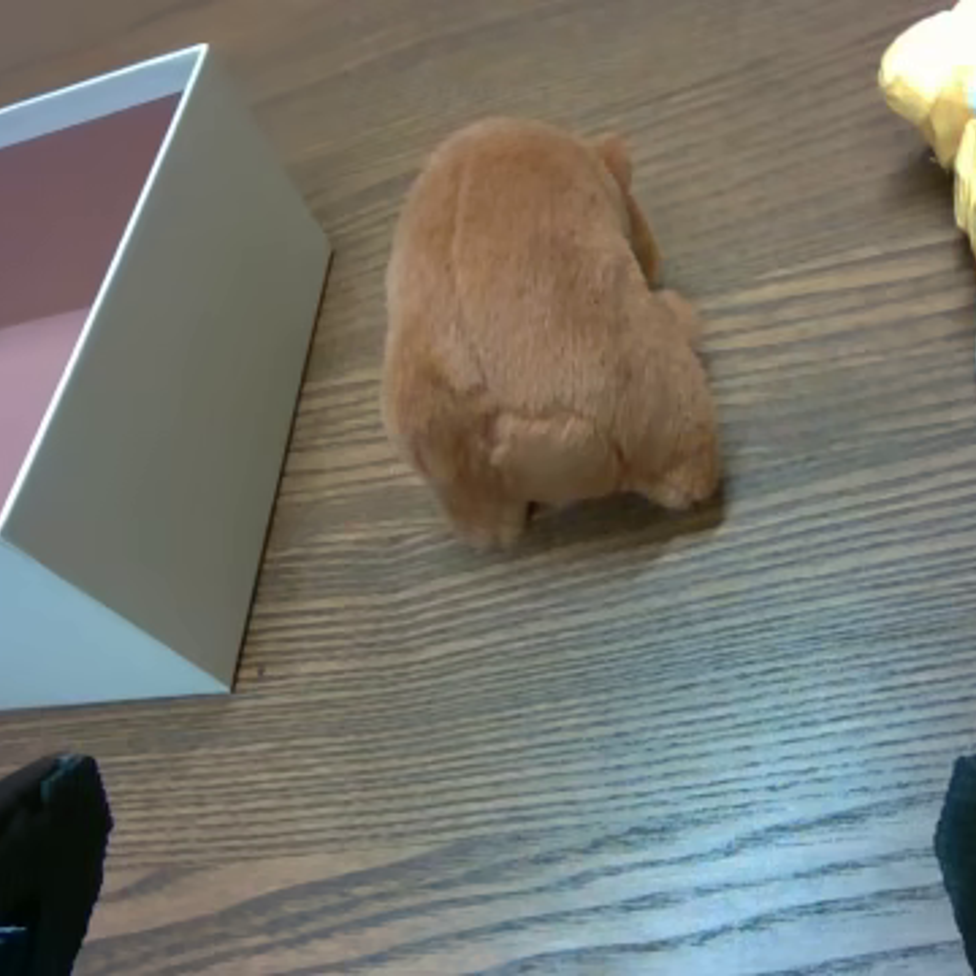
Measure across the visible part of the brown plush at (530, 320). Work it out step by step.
Real size ≈ 9.9 cm
Opposite edges: (488, 120), (569, 502)
Size in the image = √((569 - 488)² + (502 - 120)²) = 390 px
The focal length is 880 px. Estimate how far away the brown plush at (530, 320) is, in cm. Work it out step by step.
Distance from the camera = focal length · real size / size in the image = 880 · 9.9 / 390 = 22.3 cm
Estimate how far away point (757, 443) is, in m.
0.25
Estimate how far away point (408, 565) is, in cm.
26.3
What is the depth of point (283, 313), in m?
0.31
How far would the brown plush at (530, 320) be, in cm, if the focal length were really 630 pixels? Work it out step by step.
Distance from the camera = focal length · real size / size in the image = 630 · 9.9 / 390 = 16.0 cm
